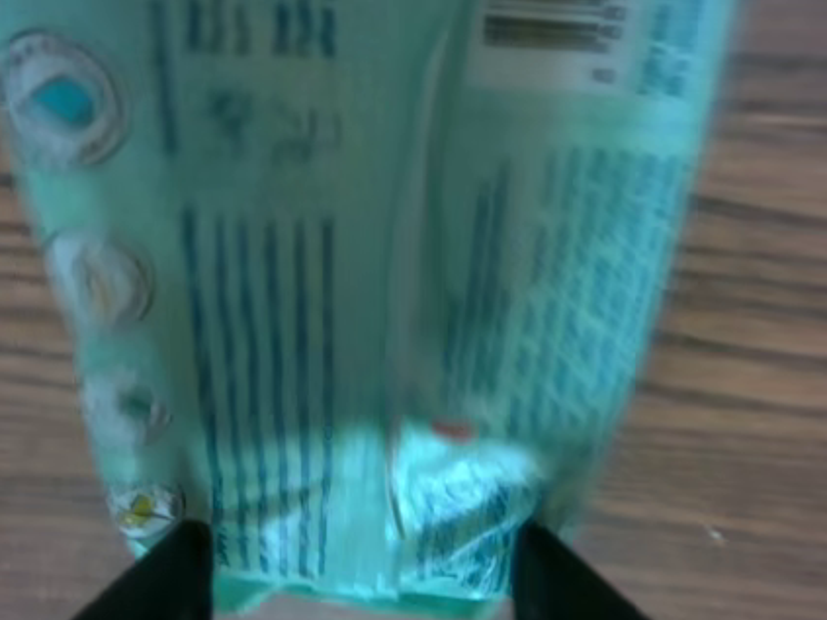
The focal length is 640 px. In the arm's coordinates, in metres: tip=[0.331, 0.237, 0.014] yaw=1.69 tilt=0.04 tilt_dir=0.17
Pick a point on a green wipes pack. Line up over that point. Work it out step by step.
Green wipes pack: pixel (356, 165)
Where the gripper would land: (378, 494)
Offset right in the image: about -0.004 m
Offset up in the image: about 0.055 m
Image right, in the arm's axes = (cos(yaw), sin(yaw)) = (cos(1.69), sin(1.69)) = (-0.119, 0.993)
Image up, in the arm's axes = (-sin(yaw), cos(yaw)) = (-0.993, -0.119)
Move = offset right * image right + offset up * image up = -0.004 * (-0.119, 0.993) + 0.055 * (-0.993, -0.119) = (-0.054, -0.011) m
New position = tip + move = (0.331, 0.237) + (-0.054, -0.011) = (0.277, 0.226) m
Length of the move = sqrt((-0.054)^2 + (-0.011)^2) = 0.055 m
Already lined up (within 0.02 m)? 0.055 >= 0.02, so no
